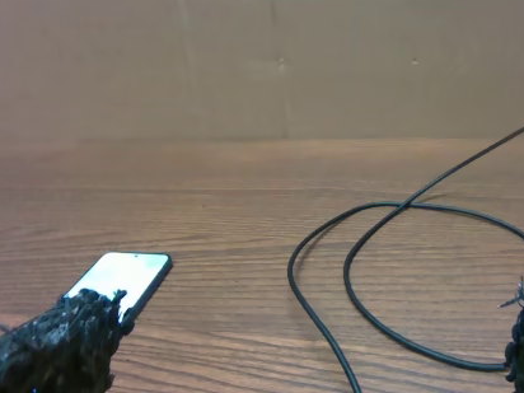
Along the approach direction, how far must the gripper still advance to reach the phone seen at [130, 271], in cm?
23.3cm along the approach axis.

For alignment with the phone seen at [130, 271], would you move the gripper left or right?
Looks like left.

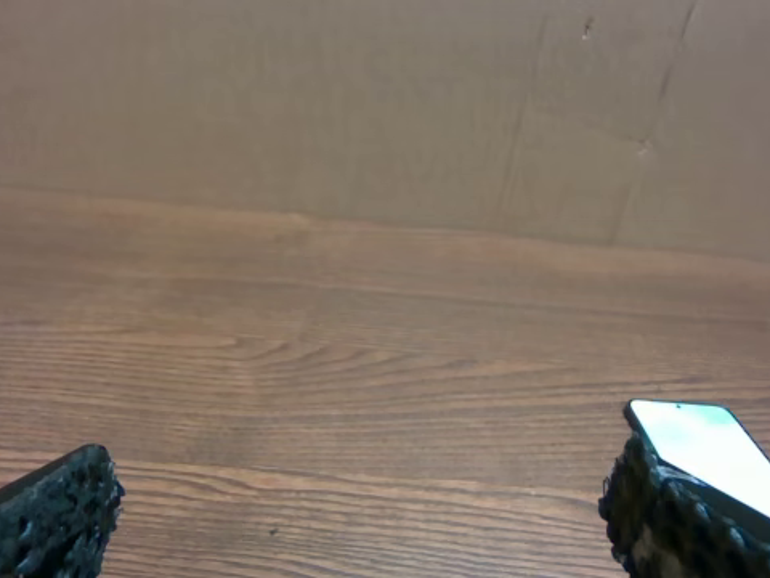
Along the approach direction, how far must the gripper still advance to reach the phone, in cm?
19.4cm along the approach axis.

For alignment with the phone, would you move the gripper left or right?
Looks like right.

